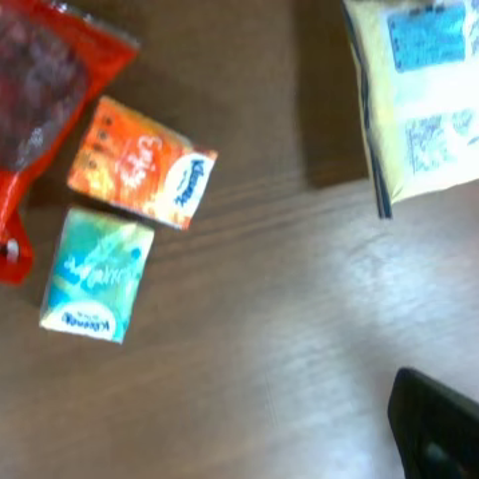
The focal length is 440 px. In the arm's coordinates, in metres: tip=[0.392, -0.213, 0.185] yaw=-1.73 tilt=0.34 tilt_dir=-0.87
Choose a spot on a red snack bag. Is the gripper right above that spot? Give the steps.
Red snack bag: at (6, 62)
Where the gripper would land: (115, 243)
Gap right in the picture ≈ -0.053 m
Gap up in the picture ≈ 0.095 m
Picture right, in the arm's axes = (cos(yaw), sin(yaw)) = (cos(-1.73), sin(-1.73)) = (-0.159, -0.987)
Picture up, in the arm's axes = (-sin(yaw), cos(yaw)) = (0.987, -0.159)
Move = gap right × picture right + gap up × picture up = -0.053 × (-0.159, -0.987) + 0.095 × (0.987, -0.159) = (0.102, 0.037) m
Target = tip + move = (0.392, -0.213) + (0.102, 0.037) = (0.494, -0.176) m
Distance to move = √(0.102² + 0.037²) = 0.109 m
Lined up (within 0.02 m)? 0.109 ≥ 0.02, so no
